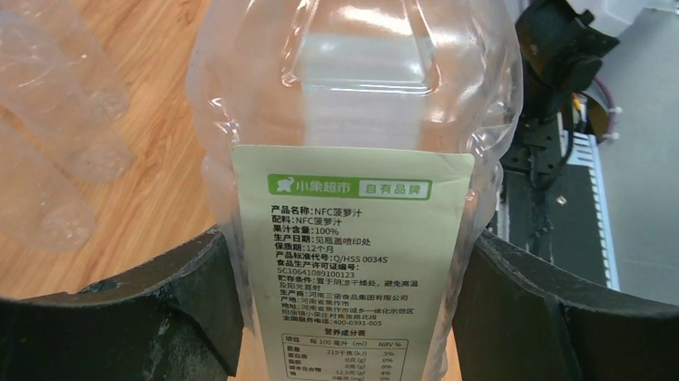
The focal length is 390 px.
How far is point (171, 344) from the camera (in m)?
0.075
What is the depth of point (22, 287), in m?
0.353
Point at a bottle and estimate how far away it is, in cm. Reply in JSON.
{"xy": [20, 67], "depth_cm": 28.1}
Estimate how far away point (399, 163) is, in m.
0.079
